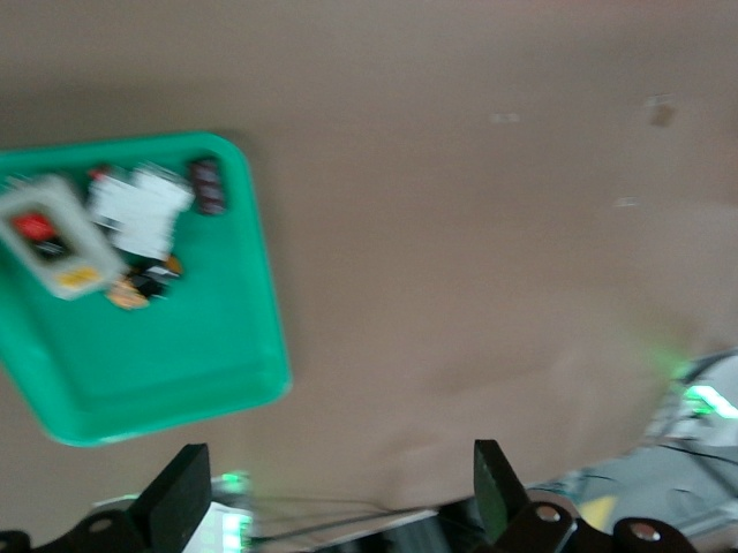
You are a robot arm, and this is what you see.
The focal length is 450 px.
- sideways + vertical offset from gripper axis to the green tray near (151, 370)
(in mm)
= 248 left / 72 down
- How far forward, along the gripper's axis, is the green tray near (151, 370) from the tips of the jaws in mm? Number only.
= 348
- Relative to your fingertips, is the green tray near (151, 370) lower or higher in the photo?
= higher
